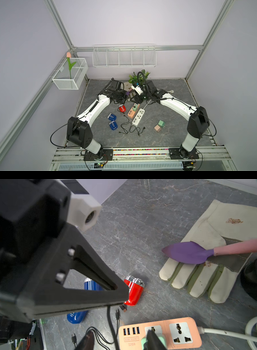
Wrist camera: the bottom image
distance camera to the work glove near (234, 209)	11.1 inches
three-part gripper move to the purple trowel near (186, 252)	right 6.6 inches; up 0.4 inches; forward 8.3 inches
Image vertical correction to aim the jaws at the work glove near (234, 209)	up
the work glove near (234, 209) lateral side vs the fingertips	right
